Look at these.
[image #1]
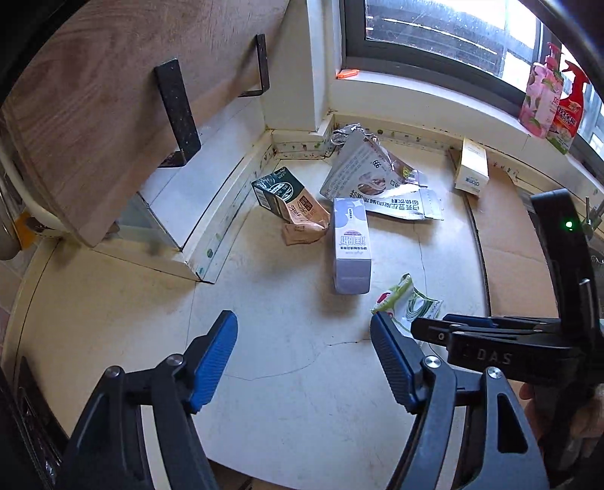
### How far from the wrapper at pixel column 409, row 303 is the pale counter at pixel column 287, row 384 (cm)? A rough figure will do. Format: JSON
{"result_cm": 14}

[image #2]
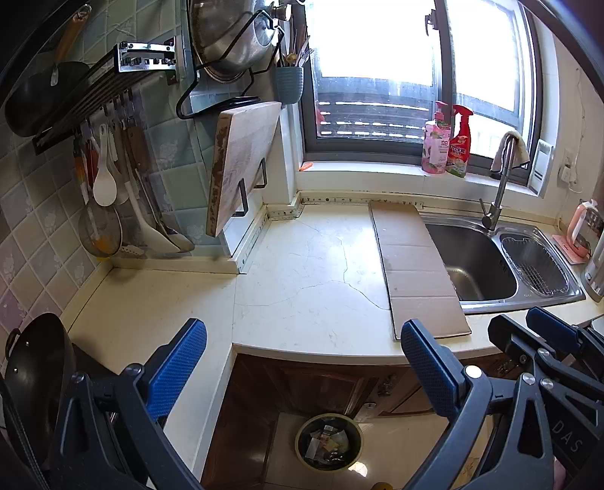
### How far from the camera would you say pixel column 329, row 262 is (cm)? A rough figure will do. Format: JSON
{"result_cm": 56}

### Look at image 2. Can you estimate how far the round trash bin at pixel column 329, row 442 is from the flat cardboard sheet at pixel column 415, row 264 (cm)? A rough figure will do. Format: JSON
{"result_cm": 77}

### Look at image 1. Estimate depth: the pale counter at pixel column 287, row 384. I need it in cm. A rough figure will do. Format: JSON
{"result_cm": 19}

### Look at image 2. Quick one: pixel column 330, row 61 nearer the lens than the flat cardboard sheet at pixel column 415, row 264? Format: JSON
{"result": false}

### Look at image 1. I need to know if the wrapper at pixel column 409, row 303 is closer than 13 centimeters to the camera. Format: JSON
{"result": false}

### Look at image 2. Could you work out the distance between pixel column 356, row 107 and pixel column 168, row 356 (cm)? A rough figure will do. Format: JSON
{"result_cm": 93}

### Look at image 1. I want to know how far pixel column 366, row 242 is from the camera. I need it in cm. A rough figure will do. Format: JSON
{"result_cm": 23}

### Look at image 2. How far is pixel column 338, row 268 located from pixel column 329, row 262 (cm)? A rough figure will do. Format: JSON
{"result_cm": 3}

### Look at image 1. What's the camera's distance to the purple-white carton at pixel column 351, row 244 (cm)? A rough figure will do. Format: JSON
{"result_cm": 23}

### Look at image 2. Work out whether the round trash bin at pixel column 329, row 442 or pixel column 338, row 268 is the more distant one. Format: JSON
{"result": "round trash bin at pixel column 329, row 442"}

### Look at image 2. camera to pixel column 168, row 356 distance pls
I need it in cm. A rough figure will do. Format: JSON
{"result_cm": 8}

